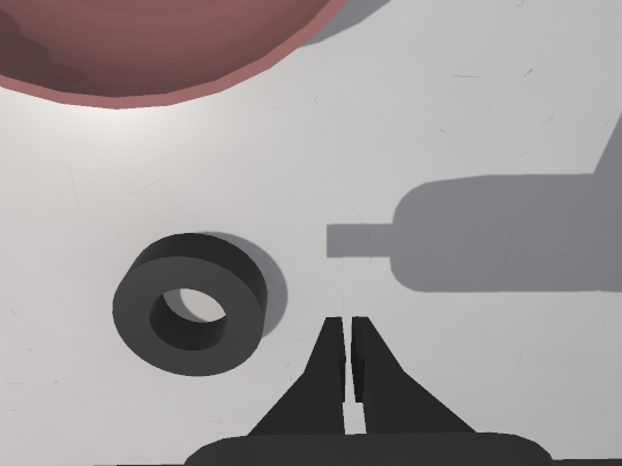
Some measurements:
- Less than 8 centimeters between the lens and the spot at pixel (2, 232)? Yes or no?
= No
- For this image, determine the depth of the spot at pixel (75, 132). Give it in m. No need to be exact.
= 0.17
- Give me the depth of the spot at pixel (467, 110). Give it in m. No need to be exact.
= 0.17
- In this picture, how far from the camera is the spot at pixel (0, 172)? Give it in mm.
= 181
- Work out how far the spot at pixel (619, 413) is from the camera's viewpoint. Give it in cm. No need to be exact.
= 24
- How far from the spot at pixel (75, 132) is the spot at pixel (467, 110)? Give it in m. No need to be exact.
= 0.14
